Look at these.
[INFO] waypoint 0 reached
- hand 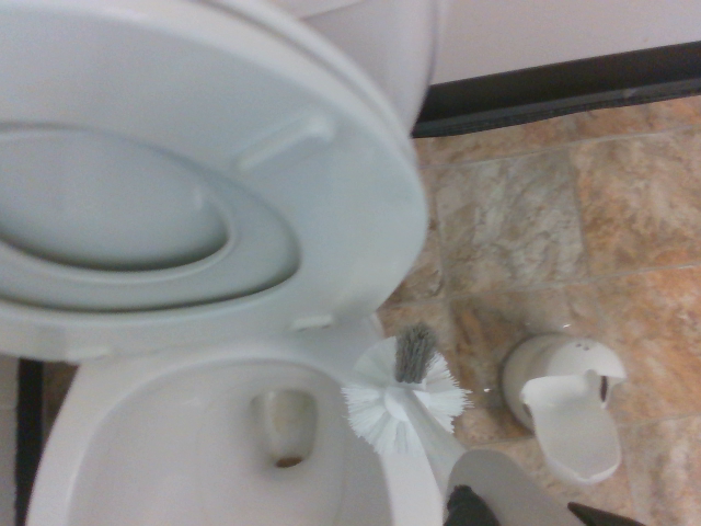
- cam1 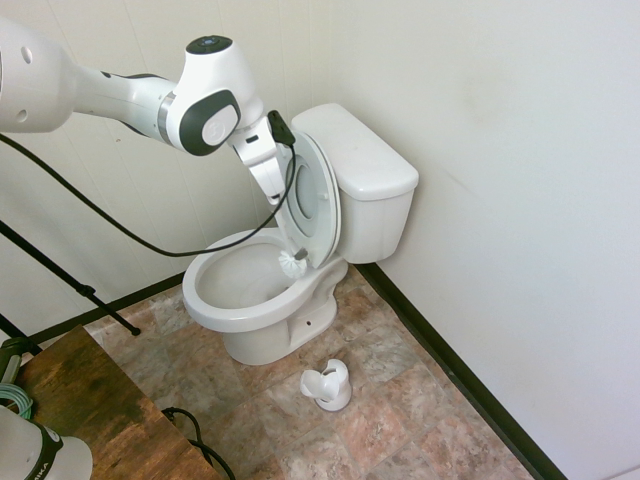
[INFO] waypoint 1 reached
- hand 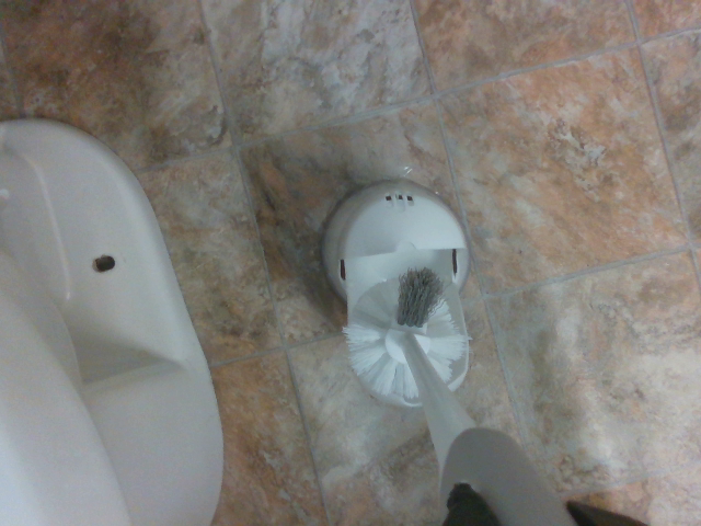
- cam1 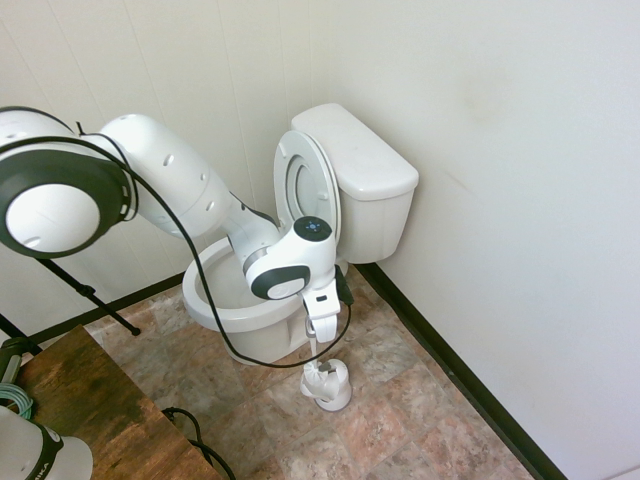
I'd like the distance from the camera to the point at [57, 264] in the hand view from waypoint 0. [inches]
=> 17.3
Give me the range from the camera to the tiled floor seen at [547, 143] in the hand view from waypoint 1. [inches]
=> 25.1
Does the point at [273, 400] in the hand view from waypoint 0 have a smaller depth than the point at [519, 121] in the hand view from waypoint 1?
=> Nope
